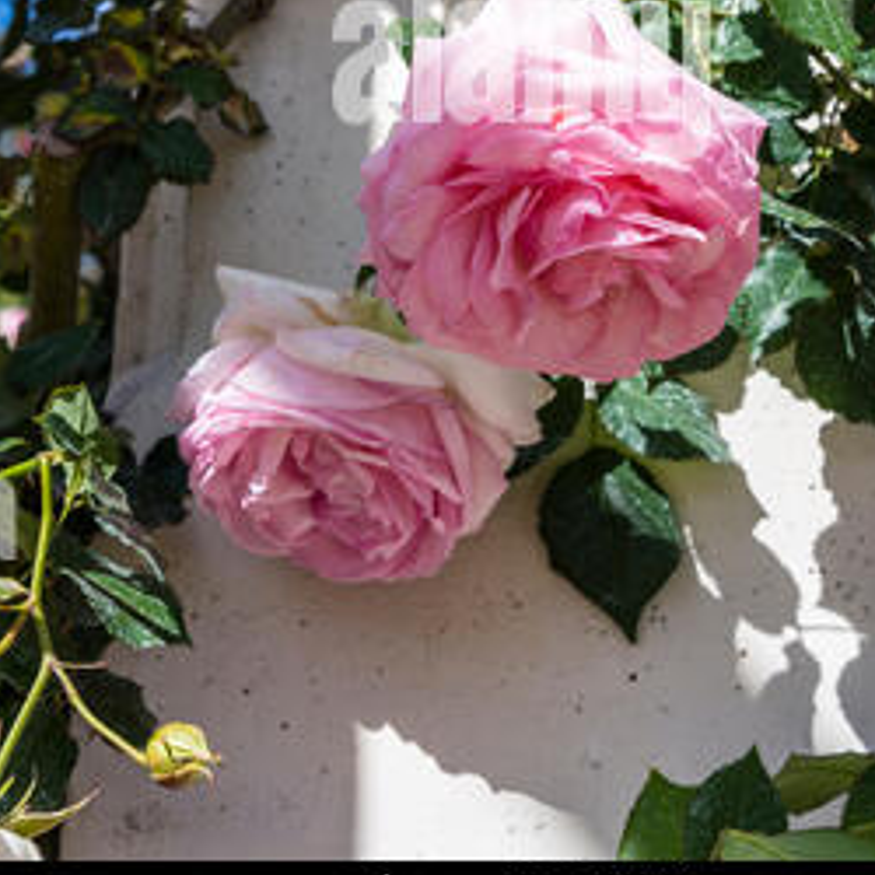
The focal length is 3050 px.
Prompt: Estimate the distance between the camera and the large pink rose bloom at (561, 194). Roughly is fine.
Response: about 724 mm

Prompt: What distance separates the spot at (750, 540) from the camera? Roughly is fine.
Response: about 854 mm

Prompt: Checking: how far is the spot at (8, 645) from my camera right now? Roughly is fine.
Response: about 760 mm

